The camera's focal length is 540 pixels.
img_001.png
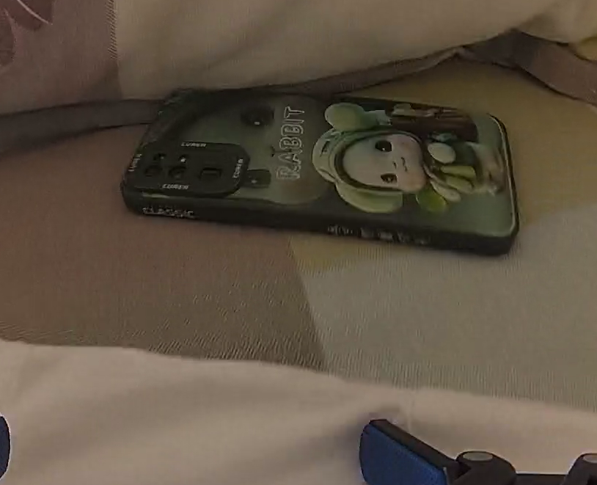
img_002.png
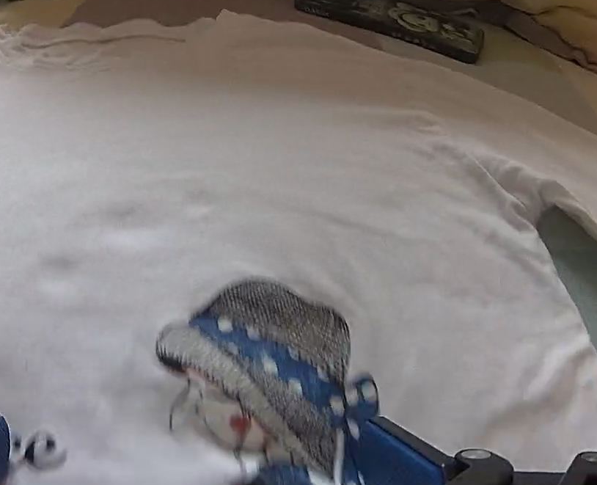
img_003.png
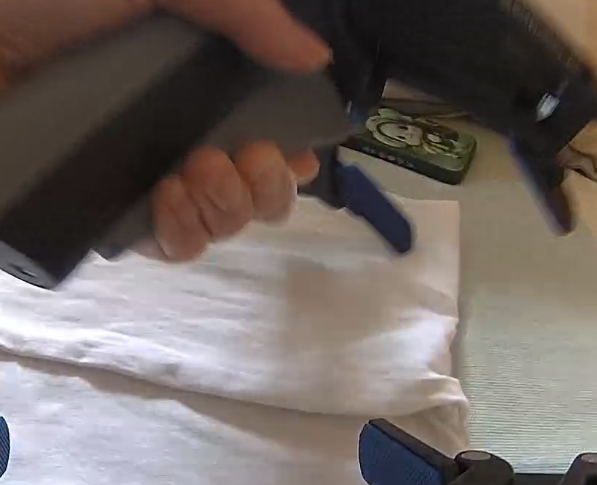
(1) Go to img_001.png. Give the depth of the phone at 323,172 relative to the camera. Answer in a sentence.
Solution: Along the camera's viewing axis, the phone at 323,172 is 21.5 centimetres out.
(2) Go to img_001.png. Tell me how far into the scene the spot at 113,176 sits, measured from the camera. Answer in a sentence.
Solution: The distance from the camera to the spot at 113,176 is 23.8 centimetres.
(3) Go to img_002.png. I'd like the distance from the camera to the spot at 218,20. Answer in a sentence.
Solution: Looking through the camera, the spot at 218,20 is about 37.4 centimetres away.
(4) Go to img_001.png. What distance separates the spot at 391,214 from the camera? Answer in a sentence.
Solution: The depth at the spot at 391,214 is 20.1 centimetres.
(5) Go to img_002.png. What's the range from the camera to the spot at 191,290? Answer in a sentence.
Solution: Seen from the camera, the spot at 191,290 lies at a depth of 18.4 centimetres.
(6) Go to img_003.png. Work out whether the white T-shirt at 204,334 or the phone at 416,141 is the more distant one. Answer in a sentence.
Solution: Between the white T-shirt at 204,334 and the phone at 416,141, the greater distance from the camera belongs to the phone.
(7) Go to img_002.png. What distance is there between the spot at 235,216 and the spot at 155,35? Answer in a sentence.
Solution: The distance separating the spot at 235,216 and the spot at 155,35 is roughly 21.0 centimetres.
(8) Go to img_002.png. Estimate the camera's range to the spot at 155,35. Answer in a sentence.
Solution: The z-distance from the camera to the spot at 155,35 is 35.8 centimetres.
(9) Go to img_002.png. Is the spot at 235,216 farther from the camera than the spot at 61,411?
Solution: yes
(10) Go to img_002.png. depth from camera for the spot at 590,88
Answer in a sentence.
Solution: The spot at 590,88 lies at roughly 41.0 centimetres from the camera.
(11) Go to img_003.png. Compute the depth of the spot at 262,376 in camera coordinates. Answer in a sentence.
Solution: Judging by eye, the spot at 262,376 is 19.3 centimetres from the camera.
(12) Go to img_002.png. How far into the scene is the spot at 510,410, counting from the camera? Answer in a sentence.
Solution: The camera is separated from the spot at 510,410 by 16.3 centimetres.
